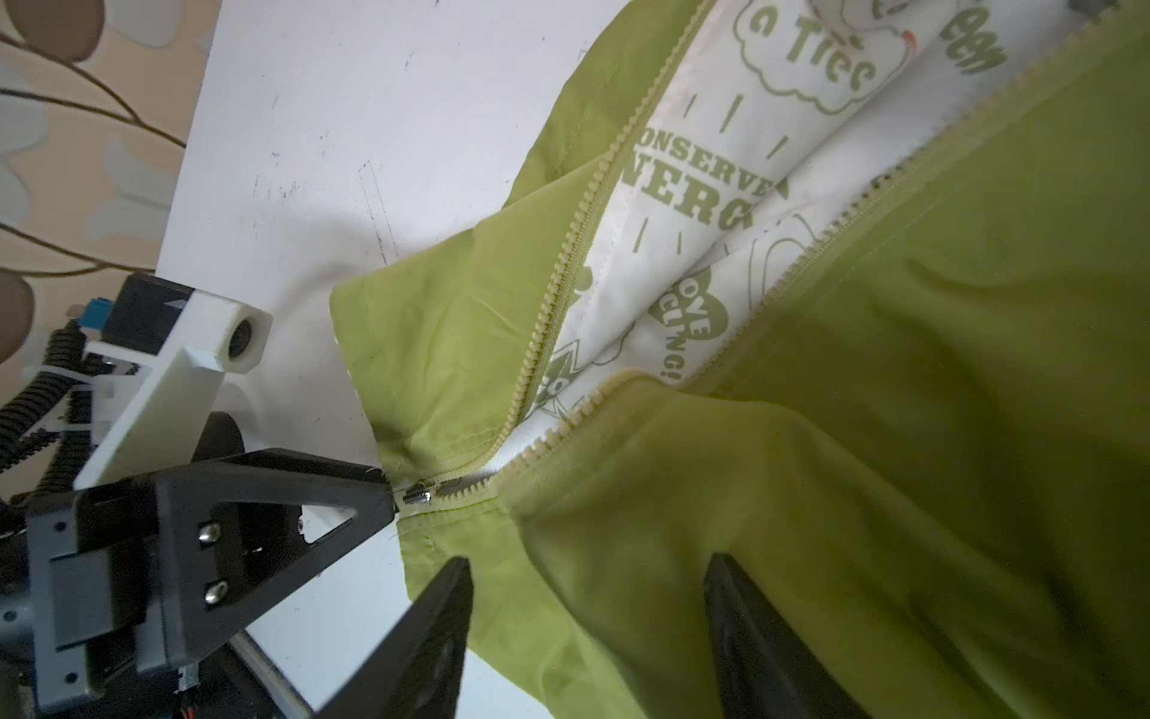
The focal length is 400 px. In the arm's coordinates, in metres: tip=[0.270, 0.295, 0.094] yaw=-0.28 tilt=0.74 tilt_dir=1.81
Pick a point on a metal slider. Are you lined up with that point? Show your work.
Metal slider: at (418, 496)
Spot straight below the gripper: (655, 516)
Gap right in the image: about -0.123 m
Gap up in the image: about -0.001 m
Image right, in the arm's axes = (cos(yaw), sin(yaw)) = (cos(-0.28), sin(-0.28)) = (0.961, -0.276)
Image up, in the arm's axes = (-sin(yaw), cos(yaw)) = (0.276, 0.961)
Move = gap right * image right + gap up * image up = -0.123 * (0.961, -0.276) + (-0.001) * (0.276, 0.961) = (-0.118, 0.033) m
New position = tip + move = (0.270, 0.295) + (-0.118, 0.033) = (0.152, 0.328) m
Length of the move = sqrt((-0.118)^2 + 0.033^2) = 0.123 m
Lined up (within 0.02 m)? 0.123 >= 0.02, so no
